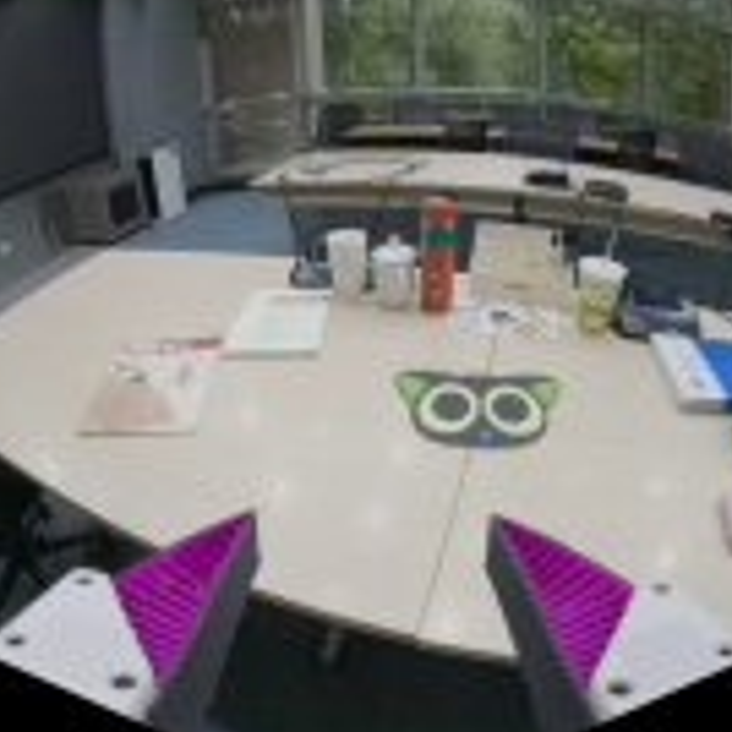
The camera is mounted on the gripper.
Judging by eye, the spot at pixel x=325, y=647 is 103.0 centimeters from the camera.
As the crow flies, the spot at pixel x=658, y=341 to the spot at pixel x=325, y=647 is 101.1 centimeters.
The spot at pixel x=658, y=341 is more remote from the camera than the spot at pixel x=620, y=488 by 23.4 centimeters.
From the lens, the spot at pixel x=95, y=663 is about 6.7 centimeters away.
Looking through the camera, the spot at pixel x=363, y=658 is about 102.1 centimeters away.
Seen from the camera, the spot at pixel x=264, y=51 lies at a depth of 459.2 centimeters.
Judging by eye, the spot at pixel x=576, y=51 is 398.6 centimeters from the camera.
